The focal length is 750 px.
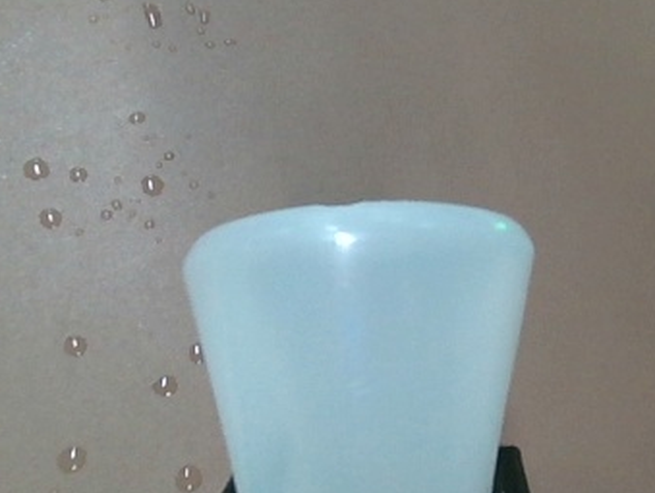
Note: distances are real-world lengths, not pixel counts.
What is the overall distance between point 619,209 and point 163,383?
0.234 m

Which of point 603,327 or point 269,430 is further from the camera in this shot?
point 603,327

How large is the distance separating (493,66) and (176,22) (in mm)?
160

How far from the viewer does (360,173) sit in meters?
0.362

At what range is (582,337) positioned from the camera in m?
0.352

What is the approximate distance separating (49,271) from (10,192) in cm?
4.0

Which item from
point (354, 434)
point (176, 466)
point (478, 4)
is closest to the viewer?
point (354, 434)

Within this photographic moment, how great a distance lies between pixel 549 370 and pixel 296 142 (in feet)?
0.533

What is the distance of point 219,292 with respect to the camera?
131 mm

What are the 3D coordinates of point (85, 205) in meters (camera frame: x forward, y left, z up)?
(0.351, 0.106, 0.019)

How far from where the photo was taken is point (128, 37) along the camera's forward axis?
0.369m

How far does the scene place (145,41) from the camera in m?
0.370

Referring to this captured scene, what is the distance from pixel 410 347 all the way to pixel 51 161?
274 millimetres

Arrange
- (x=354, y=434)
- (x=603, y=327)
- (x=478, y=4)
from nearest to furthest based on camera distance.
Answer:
1. (x=354, y=434)
2. (x=603, y=327)
3. (x=478, y=4)

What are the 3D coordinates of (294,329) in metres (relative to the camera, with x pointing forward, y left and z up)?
(0.123, 0.005, -0.013)

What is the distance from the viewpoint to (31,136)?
356 mm

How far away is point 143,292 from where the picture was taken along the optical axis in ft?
1.132

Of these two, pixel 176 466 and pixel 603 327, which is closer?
pixel 176 466

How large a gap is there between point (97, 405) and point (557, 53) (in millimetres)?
281

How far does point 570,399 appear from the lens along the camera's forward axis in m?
0.345

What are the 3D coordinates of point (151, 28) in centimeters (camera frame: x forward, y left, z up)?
(37.1, 8.4, 10.6)

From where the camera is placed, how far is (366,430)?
0.121 meters
